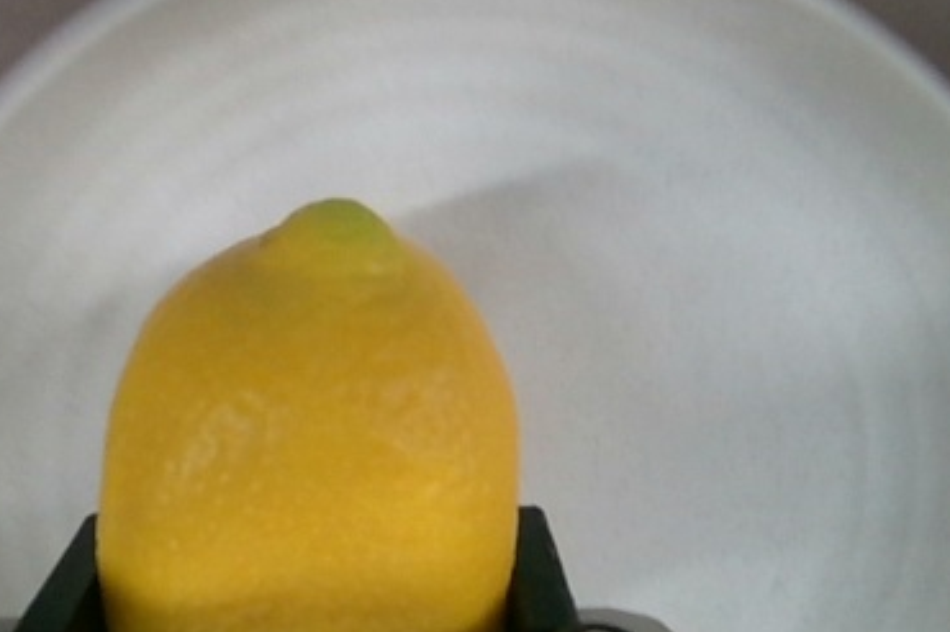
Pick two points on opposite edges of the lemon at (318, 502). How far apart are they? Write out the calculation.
Actual size: about 5.7 cm
Opposite edges: (101, 502), (517, 502)
Size in pixels = 517 - 101 = 416 px
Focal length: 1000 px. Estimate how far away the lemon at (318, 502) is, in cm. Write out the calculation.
Distance from the camera = focal length * actual size / size in pixels = 1000 * 5.7 / 416 = 13.7 cm
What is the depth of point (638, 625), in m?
0.122
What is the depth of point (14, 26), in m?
0.188
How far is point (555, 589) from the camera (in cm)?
13.0
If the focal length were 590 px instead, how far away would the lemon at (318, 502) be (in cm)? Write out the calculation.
Distance from the camera = focal length * actual size / size in pixels = 590 * 5.7 / 416 = 8.1 cm
